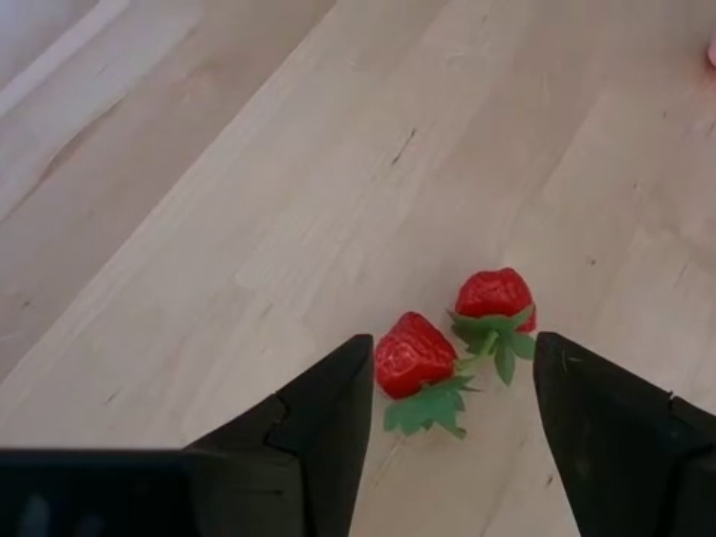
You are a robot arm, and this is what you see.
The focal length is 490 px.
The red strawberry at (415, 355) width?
2.9cm.
